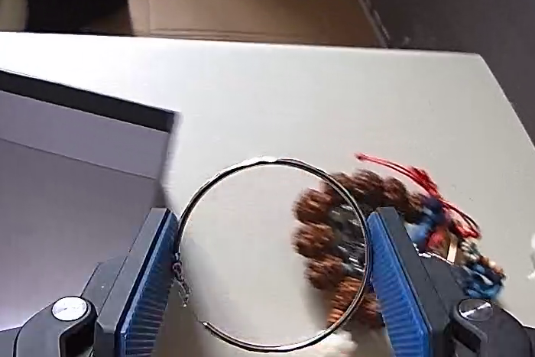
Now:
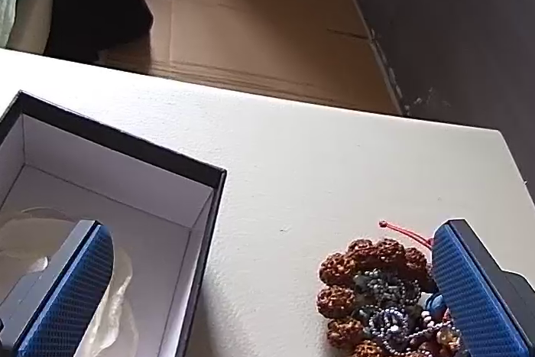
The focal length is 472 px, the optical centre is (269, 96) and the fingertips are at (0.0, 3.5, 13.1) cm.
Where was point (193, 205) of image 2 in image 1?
[153, 154]
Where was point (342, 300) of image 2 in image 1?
[319, 237]
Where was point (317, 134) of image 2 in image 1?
[286, 73]
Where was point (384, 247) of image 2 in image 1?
[360, 179]
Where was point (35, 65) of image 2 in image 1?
out of view
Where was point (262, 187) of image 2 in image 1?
[228, 129]
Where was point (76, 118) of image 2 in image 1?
[29, 80]
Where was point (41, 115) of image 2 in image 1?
out of view
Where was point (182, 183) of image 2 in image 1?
[138, 132]
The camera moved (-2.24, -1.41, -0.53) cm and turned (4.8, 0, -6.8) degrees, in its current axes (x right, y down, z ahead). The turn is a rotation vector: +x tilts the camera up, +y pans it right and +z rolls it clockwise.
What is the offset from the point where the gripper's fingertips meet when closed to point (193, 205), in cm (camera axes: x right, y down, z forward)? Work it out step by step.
In image 1: (153, 154)
Lens distortion: small
Corrected for the turn = (153, 154) rotated by (-4.8, 0, 6.8) degrees = (143, 180)
Parallax in x = 143 - 193 = -50 px
Pixels from centre = 143 - 269 = -126 px
Depth = (focal length * move right - pixels from centre * move ahead) / parallax = (472 * (-2.24) - (-126) * (-0.53)) / (-50) = (-1057.28 - 66.78) / (-50) = -1124.06 / (-50) = 22.5 cm
Right of the camera: about -3.8 cm
Down from the camera: about 5.4 cm
From the fingertips = (right, down, depth) - fingertips = (-3.8, 5.4, 22.5) - (0.0, 3.5, 13.1) = (-3.8, 1.9, 9.4) cm
Would closing now pinch that exact spot? no
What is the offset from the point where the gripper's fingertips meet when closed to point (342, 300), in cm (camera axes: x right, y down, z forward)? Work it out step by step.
In image 1: (319, 237)
Lens distortion: too large to triangulate
Depth by eye: about 21.7 cm
Right of the camera: about 3.6 cm
Down from the camera: about 10.1 cm
From the fingertips = (right, down, depth) - fingertips = (3.6, 10.1, 21.7) - (0.0, 3.5, 13.1) = (3.6, 6.6, 8.6) cm
Would closing now pinch that exact spot? no
